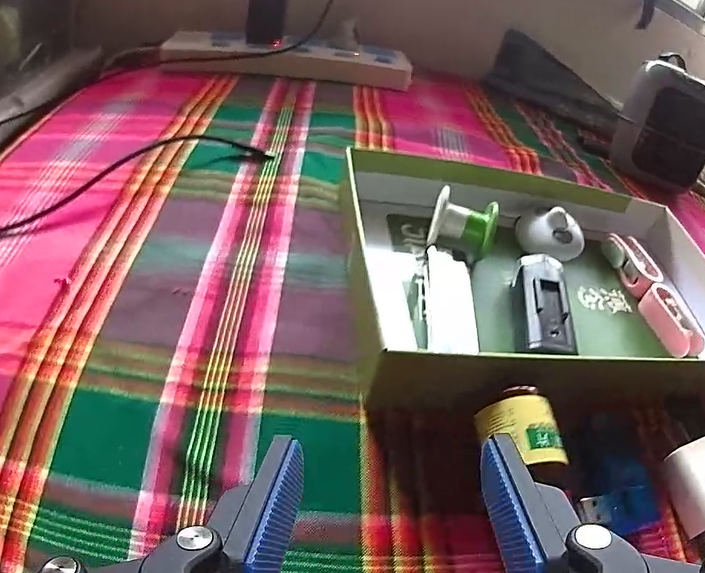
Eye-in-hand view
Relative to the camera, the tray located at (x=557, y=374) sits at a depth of 168 mm.
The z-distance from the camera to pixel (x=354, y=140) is 337 mm.
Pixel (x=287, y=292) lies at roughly 215 mm from the camera.
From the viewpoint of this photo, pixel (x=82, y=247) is 216 mm away.
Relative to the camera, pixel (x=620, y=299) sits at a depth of 256 mm.
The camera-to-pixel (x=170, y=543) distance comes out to 73 mm.
